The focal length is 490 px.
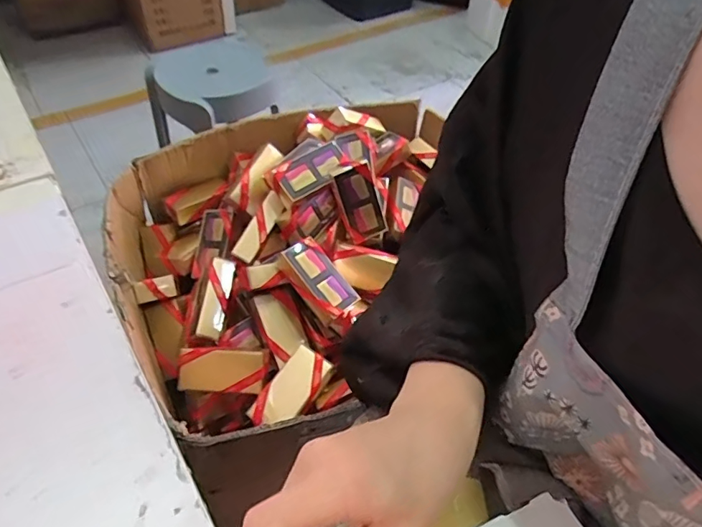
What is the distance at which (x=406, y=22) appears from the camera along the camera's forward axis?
2329 mm

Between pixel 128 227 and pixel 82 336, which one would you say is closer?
pixel 82 336

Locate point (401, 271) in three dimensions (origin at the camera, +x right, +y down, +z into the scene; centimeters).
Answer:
(4.7, 0.7, 45.4)

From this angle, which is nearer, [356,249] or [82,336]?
[82,336]

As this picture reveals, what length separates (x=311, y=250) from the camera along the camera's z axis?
700 mm

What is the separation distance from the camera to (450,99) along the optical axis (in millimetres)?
2047

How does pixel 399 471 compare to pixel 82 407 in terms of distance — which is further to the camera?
pixel 82 407

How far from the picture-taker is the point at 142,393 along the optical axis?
0.32 m

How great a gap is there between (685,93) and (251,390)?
0.58 meters

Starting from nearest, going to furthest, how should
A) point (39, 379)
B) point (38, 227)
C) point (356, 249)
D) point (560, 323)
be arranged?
point (560, 323), point (39, 379), point (38, 227), point (356, 249)

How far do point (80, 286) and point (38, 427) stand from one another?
107mm

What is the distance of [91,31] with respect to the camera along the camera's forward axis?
7.447ft

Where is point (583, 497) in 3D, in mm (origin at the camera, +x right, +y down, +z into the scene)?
(142, 143, 300)

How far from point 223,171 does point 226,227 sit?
0.550 feet

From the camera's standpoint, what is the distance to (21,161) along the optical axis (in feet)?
1.48

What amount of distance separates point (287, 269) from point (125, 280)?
0.21 m

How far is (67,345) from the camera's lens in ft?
1.11

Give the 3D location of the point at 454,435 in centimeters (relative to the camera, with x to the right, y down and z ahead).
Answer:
(5.6, 9.2, 26.4)

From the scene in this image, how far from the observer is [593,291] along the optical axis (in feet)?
0.76

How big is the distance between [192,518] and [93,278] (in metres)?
0.20

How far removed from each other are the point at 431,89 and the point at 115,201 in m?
1.62

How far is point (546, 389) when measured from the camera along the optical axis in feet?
0.85

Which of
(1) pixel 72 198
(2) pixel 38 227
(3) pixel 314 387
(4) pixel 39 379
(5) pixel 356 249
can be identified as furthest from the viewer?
(1) pixel 72 198
